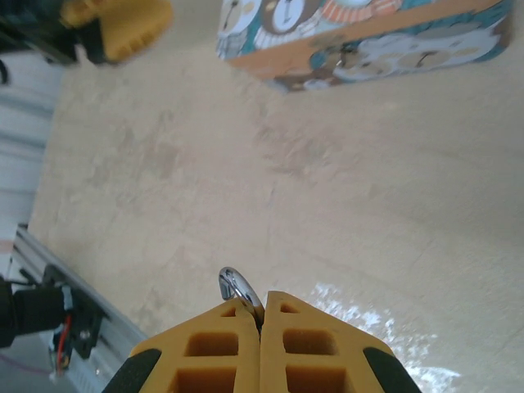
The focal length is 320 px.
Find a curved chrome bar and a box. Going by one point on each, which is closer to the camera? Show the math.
Curved chrome bar: pixel (232, 282), depth ≈ 8.9 cm
Box: pixel (299, 45), depth ≈ 19.7 cm
Compare the depths: 8.9 < 19.7
Closer: curved chrome bar
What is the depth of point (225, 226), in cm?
30.8
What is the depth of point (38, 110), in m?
0.678
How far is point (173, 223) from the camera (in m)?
0.357
